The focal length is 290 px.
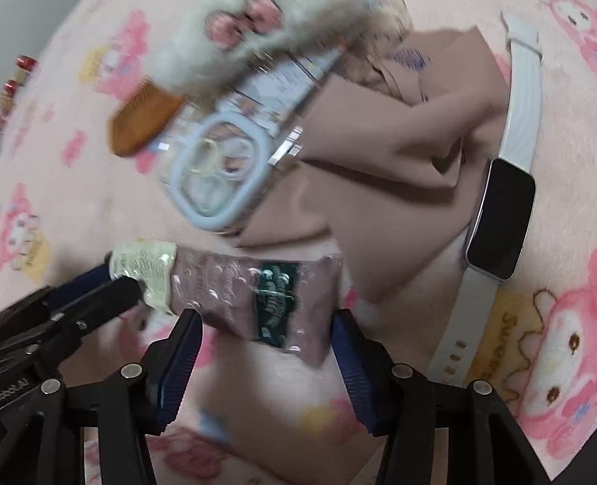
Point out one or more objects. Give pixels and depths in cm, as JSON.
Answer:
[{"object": "white smartwatch", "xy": [502, 219], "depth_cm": 8.9}, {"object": "mauve cloth", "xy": [387, 144], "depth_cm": 8.5}]

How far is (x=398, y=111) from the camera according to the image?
0.09 m

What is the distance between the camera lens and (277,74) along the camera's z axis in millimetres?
118

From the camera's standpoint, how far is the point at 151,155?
16.3 cm

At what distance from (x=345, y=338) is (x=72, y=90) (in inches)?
12.35

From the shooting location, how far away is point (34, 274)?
0.17m

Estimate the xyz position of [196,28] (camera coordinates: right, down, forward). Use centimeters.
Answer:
(-4.5, -10.2, 10.3)

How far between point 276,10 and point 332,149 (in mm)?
71

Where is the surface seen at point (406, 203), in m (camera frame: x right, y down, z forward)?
(0.040, -0.014, 0.100)

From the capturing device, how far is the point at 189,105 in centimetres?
14.8

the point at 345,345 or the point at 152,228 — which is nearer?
the point at 345,345

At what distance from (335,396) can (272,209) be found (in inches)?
3.19

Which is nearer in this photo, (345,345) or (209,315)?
(345,345)

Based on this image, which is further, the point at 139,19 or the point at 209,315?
the point at 139,19

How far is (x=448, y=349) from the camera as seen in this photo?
0.09 meters

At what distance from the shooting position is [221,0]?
9.7 cm

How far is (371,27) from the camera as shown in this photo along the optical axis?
0.356 feet

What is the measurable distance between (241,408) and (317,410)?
0.118 feet
